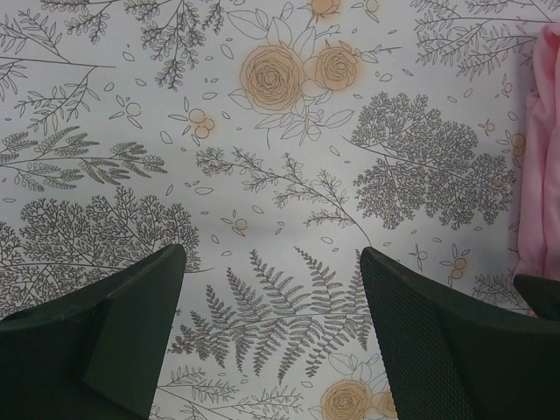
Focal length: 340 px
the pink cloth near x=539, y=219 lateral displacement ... 7.5 inches right
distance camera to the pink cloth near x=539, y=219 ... 9.5 inches
